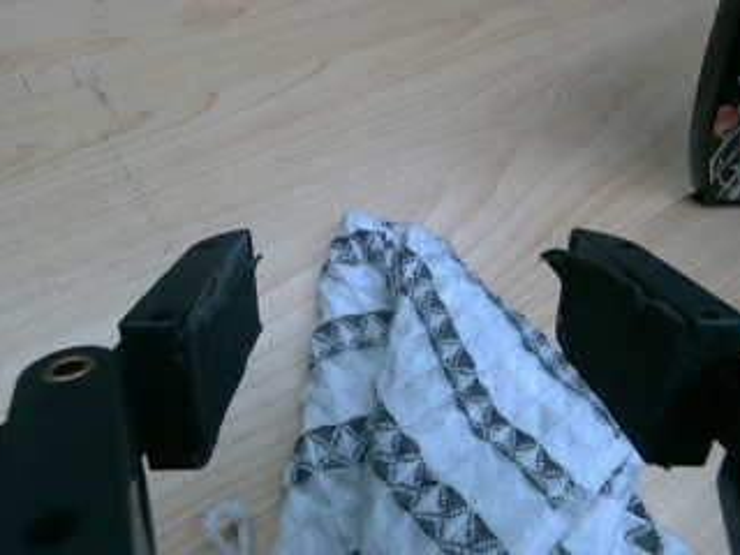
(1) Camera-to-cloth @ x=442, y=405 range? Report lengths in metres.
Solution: 0.148
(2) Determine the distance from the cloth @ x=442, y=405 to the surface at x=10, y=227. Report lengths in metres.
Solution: 0.170
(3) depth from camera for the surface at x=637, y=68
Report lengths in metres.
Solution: 0.307
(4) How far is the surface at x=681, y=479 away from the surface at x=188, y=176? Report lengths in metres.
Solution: 0.219
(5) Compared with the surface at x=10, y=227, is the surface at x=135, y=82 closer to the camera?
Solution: no
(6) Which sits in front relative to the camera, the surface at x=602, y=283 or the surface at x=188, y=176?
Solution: surface at x=602, y=283
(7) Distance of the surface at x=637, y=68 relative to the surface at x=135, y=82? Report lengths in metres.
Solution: 0.289
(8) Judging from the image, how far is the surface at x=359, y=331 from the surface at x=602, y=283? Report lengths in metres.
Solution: 0.093
